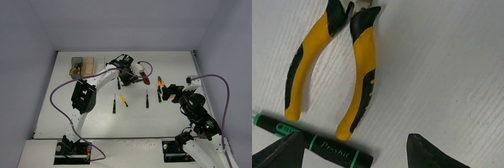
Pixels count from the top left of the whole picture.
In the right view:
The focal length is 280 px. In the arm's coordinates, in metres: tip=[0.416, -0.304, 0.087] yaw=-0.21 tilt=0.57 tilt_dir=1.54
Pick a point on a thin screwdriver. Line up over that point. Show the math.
Thin screwdriver: at (313, 144)
Where the gripper would land: (364, 111)
Gap right in the picture ≈ -0.039 m
Gap up in the picture ≈ -0.031 m
Picture right, in the arm's axes = (cos(yaw), sin(yaw)) = (cos(-0.21), sin(-0.21)) = (0.978, -0.208)
Picture up, in the arm's axes = (-sin(yaw), cos(yaw)) = (0.208, 0.978)
Move = gap right × picture right + gap up × picture up = -0.039 × (0.978, -0.208) + (-0.031) × (0.208, 0.978) = (-0.045, -0.022) m
Goal = tip + move = (0.416, -0.304) + (-0.045, -0.022) = (0.371, -0.326) m
Length of the move = √((-0.045)² + (-0.022)²) = 0.050 m
Already lined up (within 0.02 m)? 0.050 ≥ 0.02, so no
